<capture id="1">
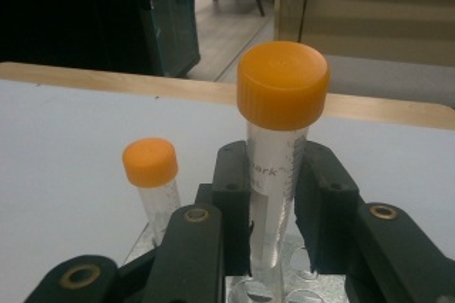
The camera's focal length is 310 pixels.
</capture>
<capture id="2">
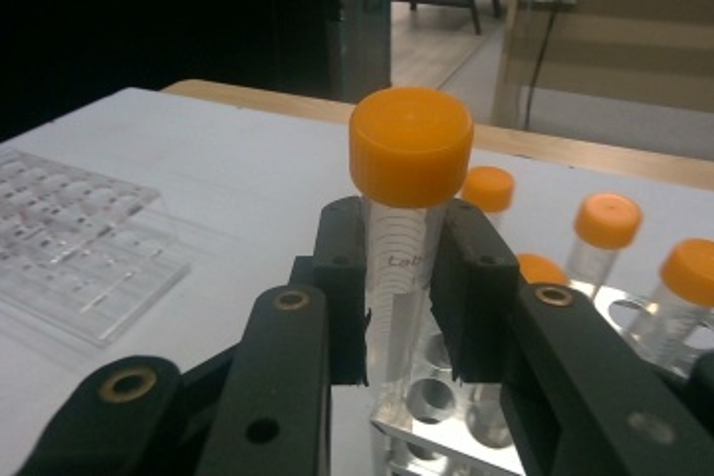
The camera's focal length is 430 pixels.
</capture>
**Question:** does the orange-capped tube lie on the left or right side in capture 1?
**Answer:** Left

